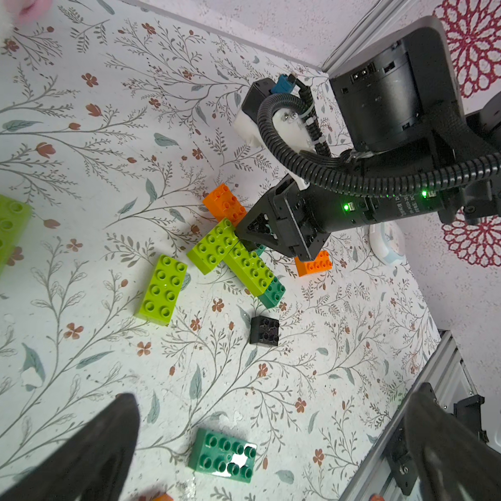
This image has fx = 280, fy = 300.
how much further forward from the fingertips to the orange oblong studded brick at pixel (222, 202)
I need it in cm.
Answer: 27.6 cm.
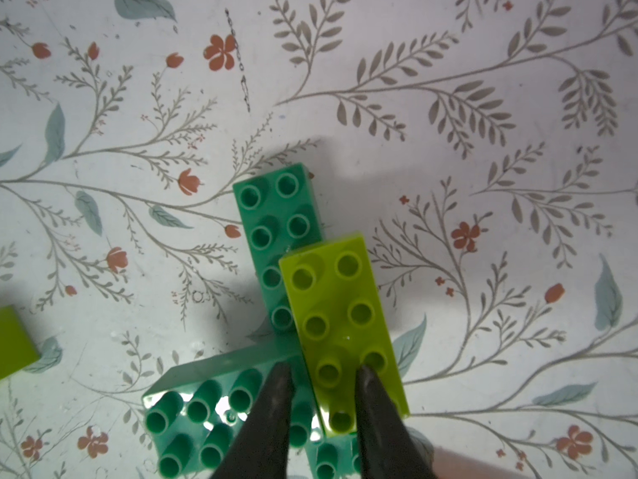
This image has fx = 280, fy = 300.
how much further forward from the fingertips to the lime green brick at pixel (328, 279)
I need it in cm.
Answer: 1.7 cm.
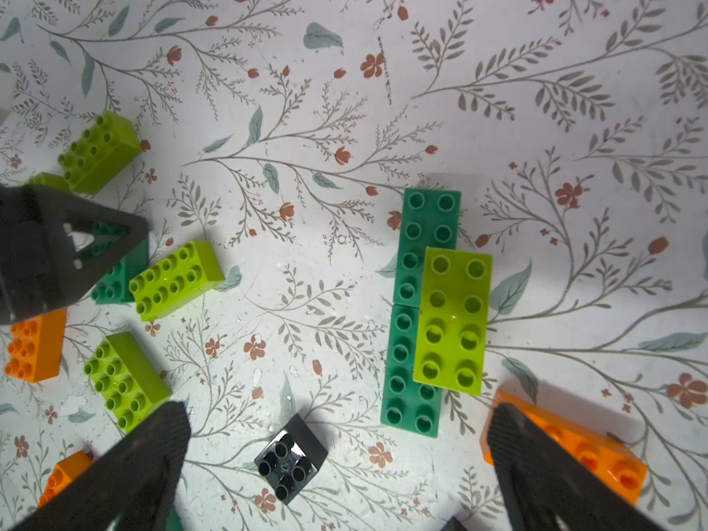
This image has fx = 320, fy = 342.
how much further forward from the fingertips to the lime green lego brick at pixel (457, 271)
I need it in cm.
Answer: 7.2 cm.
